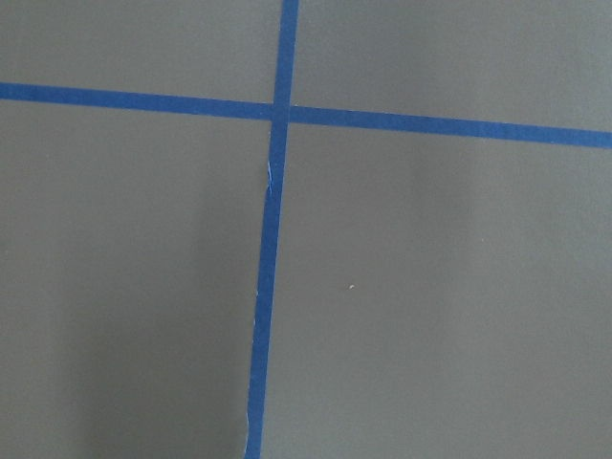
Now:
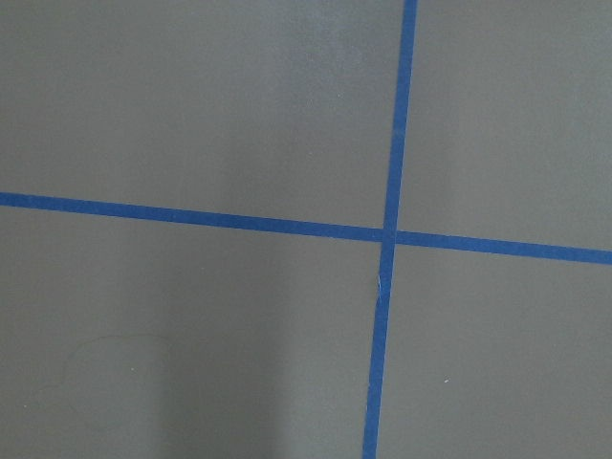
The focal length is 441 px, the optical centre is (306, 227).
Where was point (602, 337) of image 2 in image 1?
[538, 231]
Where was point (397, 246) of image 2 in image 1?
[290, 124]
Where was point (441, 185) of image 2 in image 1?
[343, 49]
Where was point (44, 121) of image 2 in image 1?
out of view
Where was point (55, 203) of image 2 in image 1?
out of view
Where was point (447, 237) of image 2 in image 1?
[351, 113]
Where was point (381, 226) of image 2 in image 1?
[270, 101]
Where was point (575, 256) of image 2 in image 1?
[505, 135]
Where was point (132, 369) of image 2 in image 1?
out of view
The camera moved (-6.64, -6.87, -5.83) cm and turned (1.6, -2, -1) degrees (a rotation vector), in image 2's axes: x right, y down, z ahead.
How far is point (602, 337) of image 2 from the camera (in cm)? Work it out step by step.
Match in image 1: (538, 231)
Lens distortion: small
Corrected for the turn = (538, 231) rotated by (-1.6, 2, 1) degrees = (558, 248)
Parallax in y = 248 - 337 = -89 px
Pixels from centre = 248 - 227 = 21 px
Depth = (focal length · move down - pixels from centre · move ahead) / parallax = (441 · (-6.87) - 21 · (-5.83)) / (-89) = (-3029.67 - (-122.43)) / (-89) = -2907.24 / (-89) = 32.7 cm
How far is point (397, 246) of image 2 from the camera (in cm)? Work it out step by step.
Match in image 1: (290, 124)
Lens distortion: small
Corrected for the turn = (290, 124) rotated by (-1.6, 2, 1) degrees = (307, 137)
Parallax in y = 137 - 246 = -109 px
Pixels from centre = 137 - 227 = -90 px
Depth = (focal length · move down - pixels from centre · move ahead) / parallax = (441 · (-6.87) - (-90) · (-5.83)) / (-109) = (-3029.67 - 524.7) / (-109) = -3554.37 / (-109) = 32.6 cm
